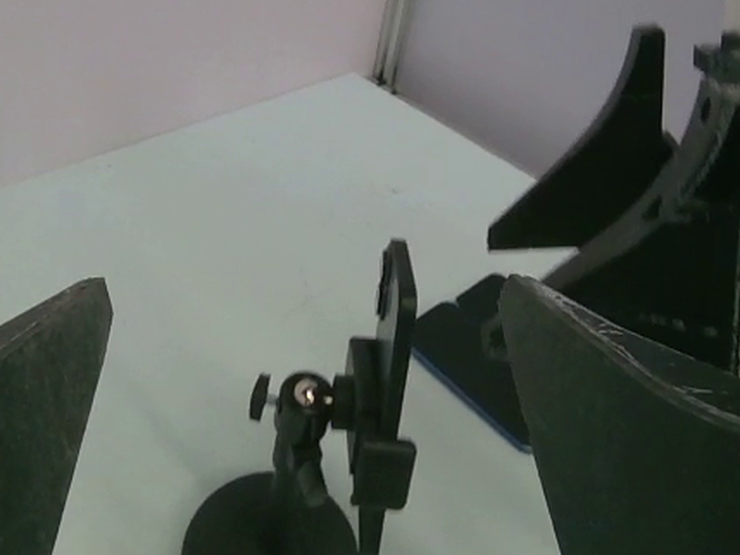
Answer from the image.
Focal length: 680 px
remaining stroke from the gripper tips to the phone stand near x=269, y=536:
2 cm
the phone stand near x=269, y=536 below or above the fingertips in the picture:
Below
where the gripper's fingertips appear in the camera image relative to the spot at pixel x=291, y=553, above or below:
Above
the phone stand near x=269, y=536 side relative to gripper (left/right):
Left
